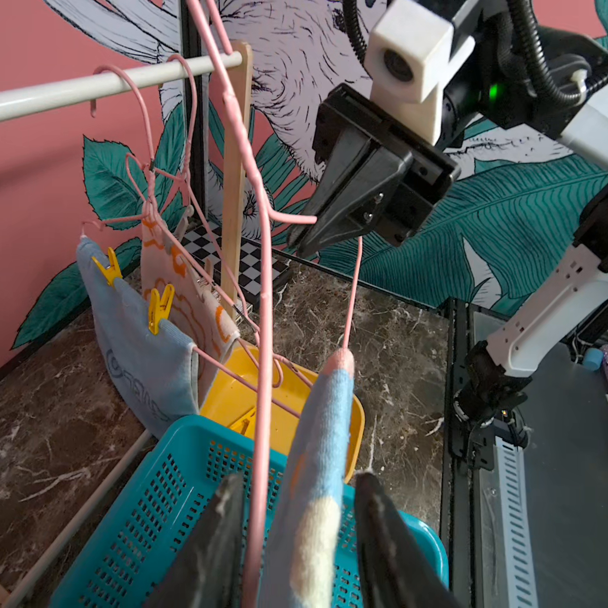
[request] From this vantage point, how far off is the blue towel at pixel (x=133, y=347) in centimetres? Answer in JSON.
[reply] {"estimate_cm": 43.6}
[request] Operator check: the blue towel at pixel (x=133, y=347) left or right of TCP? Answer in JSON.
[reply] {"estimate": "left"}
